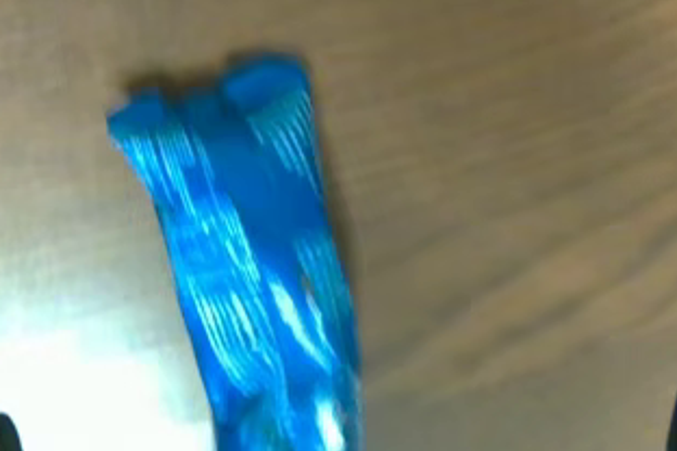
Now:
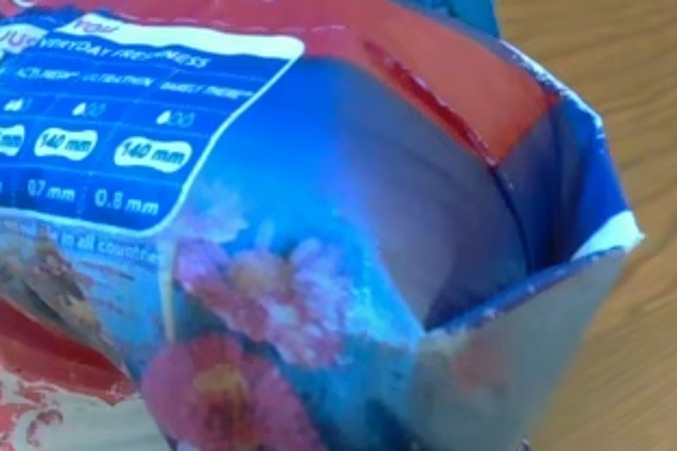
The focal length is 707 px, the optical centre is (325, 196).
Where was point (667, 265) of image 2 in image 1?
[642, 292]
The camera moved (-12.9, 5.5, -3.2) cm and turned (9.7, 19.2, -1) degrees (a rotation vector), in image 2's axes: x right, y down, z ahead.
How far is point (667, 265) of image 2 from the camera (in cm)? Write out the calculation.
Match in image 1: (642, 292)
Lens distortion: small
With the camera's turn undone = (642, 292) rotated by (-9.7, -19.2, 1) degrees = (390, 408)
Shift in x = 390 - 667 = -277 px
Pixels from centre = 390 - 325 = 65 px
Depth = (focal length * move right - pixels from centre * move ahead) / shift = (707 * (-12.9) - 65 * (-3.2)) / (-277) = (-9120.3 - (-208)) / (-277) = -8912.3 / (-277) = 32.2 cm
